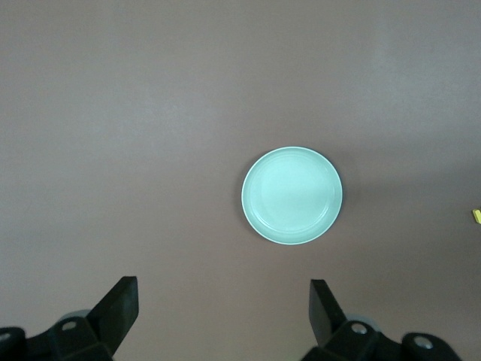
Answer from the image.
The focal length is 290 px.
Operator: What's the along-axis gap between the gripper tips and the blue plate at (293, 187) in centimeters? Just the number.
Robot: 43.3
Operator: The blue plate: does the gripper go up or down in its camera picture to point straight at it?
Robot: up
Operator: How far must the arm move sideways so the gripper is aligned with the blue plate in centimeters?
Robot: right by 11.3
